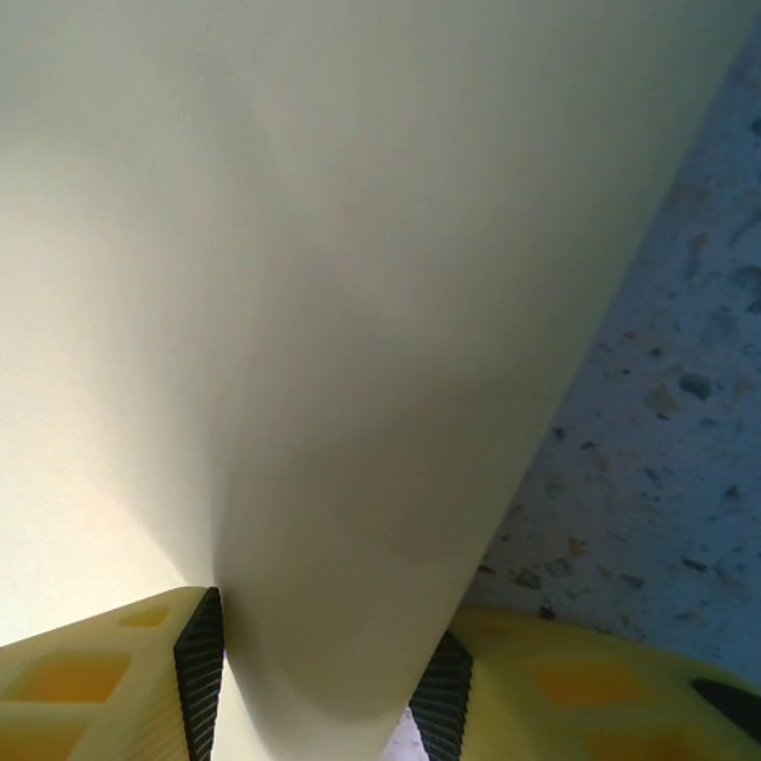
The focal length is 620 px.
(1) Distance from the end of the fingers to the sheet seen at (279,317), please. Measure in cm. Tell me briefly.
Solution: The distance separating the sheet seen at (279,317) from the fingertips is 4.7 cm.
